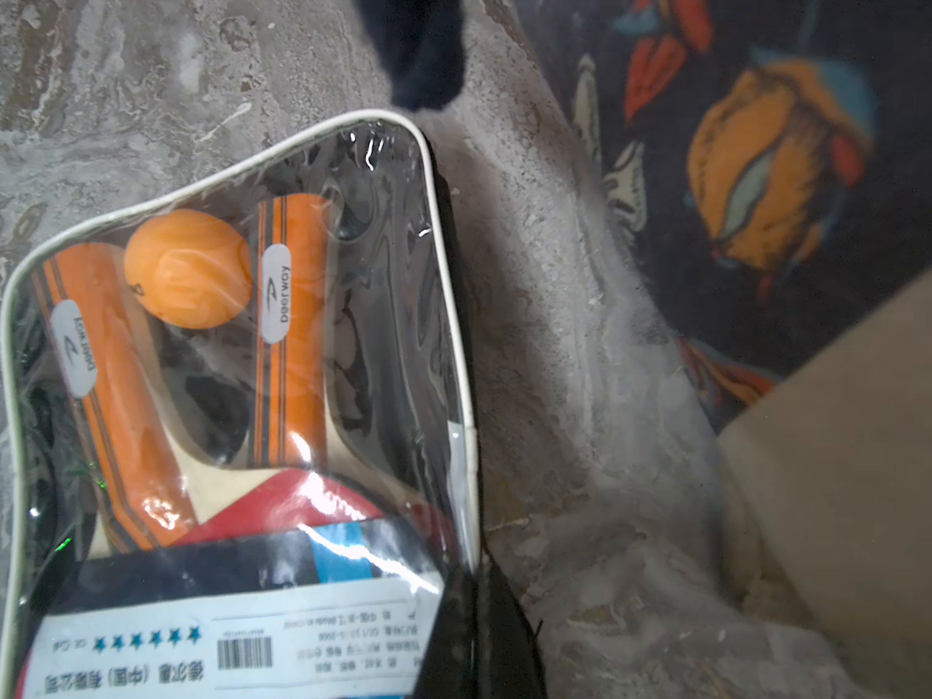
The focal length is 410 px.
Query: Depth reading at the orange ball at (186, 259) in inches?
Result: about 5.5 inches
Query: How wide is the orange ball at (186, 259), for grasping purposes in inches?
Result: about 1.7 inches
